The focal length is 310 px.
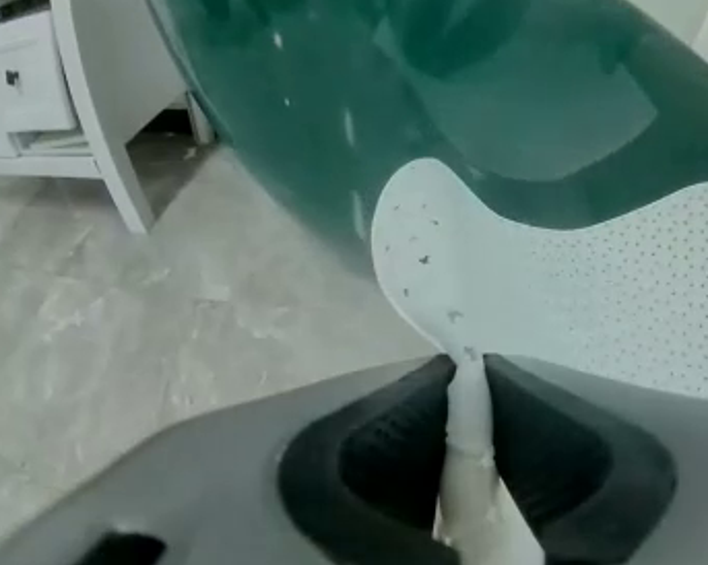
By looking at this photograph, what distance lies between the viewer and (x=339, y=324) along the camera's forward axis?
60.7 cm

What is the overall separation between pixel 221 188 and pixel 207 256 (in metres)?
0.237

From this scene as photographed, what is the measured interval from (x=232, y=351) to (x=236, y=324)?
0.053 metres

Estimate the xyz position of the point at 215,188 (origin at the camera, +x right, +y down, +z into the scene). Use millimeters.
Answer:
(-386, -236, 850)

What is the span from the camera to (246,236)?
0.746 meters

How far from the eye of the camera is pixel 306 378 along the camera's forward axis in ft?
1.822

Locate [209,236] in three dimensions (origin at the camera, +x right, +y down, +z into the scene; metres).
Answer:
(-0.340, -0.096, 0.749)

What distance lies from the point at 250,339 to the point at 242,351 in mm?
26

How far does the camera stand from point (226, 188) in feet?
2.784

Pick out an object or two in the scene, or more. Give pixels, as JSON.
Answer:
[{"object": "bath mat", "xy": [461, 431]}]

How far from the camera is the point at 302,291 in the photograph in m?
0.655

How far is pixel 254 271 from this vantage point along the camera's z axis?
688 millimetres

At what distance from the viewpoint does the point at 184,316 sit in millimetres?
631

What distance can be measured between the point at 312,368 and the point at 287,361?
45 mm

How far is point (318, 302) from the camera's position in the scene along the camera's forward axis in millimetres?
639
